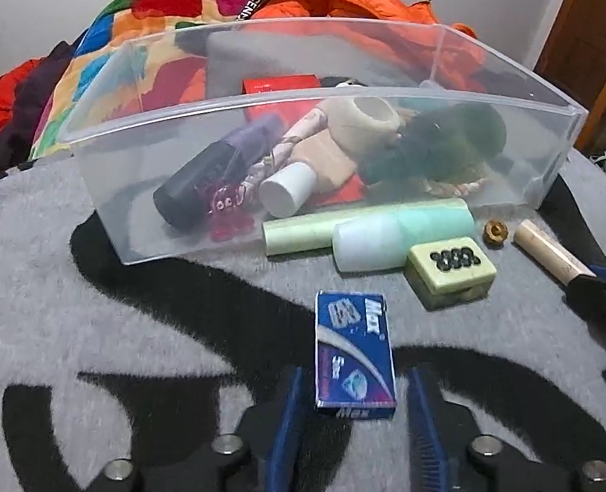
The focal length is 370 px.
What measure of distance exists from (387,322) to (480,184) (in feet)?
0.325

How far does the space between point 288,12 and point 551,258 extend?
1.538ft

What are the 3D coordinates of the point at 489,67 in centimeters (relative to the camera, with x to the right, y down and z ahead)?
(12.9, -13.4, 22.3)

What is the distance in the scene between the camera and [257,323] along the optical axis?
14.3 cm

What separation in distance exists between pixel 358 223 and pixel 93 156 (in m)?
0.110

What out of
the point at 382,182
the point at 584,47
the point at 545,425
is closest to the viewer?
the point at 545,425

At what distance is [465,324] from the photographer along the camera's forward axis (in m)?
0.143

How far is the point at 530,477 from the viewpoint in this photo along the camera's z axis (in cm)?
5.4

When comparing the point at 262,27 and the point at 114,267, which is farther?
the point at 262,27

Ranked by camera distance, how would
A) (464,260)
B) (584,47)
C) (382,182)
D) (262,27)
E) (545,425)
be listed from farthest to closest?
1. (584,47)
2. (262,27)
3. (382,182)
4. (464,260)
5. (545,425)

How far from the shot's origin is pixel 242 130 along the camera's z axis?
0.432 ft

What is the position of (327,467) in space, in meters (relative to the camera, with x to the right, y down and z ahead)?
(0.006, 0.070, 0.102)

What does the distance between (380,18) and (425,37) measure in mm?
198

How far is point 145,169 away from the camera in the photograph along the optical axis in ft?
0.432

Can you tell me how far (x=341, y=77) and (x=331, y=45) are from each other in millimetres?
30

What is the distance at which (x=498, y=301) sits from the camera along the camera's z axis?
152 millimetres

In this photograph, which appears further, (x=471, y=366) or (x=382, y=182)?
(x=382, y=182)

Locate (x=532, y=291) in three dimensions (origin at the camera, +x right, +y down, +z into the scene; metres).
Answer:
(0.112, 0.021, 0.157)

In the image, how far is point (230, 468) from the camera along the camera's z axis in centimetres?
7.0

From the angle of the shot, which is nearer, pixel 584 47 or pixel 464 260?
pixel 464 260

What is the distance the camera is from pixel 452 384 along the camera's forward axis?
0.123 m

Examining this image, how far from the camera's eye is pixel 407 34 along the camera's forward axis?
0.261 metres

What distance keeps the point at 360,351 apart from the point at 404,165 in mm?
88
